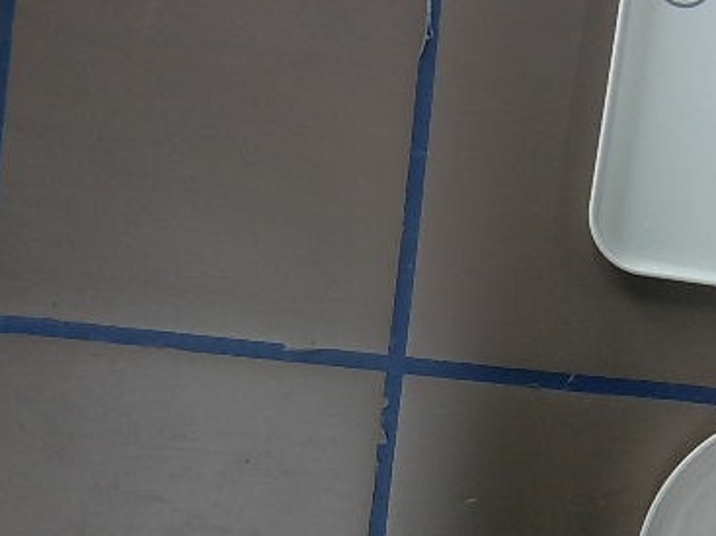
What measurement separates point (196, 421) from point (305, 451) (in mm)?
65

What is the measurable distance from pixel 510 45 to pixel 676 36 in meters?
0.094

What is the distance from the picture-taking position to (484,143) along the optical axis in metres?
0.516

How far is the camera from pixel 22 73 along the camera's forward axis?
21.29 inches

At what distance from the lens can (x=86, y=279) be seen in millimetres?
533

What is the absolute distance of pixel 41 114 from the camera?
0.539 m

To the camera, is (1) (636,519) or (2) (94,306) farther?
(2) (94,306)

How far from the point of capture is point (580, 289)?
20.00 inches

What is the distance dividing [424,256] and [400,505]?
0.473 feet

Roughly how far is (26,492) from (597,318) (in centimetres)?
34.3

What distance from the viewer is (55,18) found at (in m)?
0.540

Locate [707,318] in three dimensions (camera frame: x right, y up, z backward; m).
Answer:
(0.199, -0.029, -0.501)

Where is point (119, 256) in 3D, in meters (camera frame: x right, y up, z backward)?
(-0.135, 0.006, -0.532)

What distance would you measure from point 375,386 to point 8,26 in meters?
0.292

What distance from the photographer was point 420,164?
0.519m

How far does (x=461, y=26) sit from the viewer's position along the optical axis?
520 mm

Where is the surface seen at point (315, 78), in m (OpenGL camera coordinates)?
(-0.024, 0.107, -0.526)

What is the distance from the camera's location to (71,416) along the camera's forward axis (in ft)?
1.741

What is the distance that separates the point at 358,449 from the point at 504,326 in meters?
0.110
